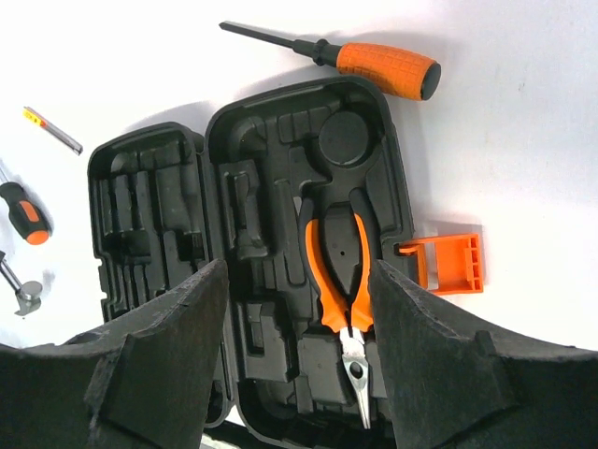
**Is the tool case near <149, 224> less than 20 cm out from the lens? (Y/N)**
N

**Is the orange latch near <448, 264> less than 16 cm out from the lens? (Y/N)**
N

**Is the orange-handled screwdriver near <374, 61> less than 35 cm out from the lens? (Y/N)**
Y

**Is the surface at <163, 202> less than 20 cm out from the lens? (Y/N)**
N

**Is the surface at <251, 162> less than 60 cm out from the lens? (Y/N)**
Y

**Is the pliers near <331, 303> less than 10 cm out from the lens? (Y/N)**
N

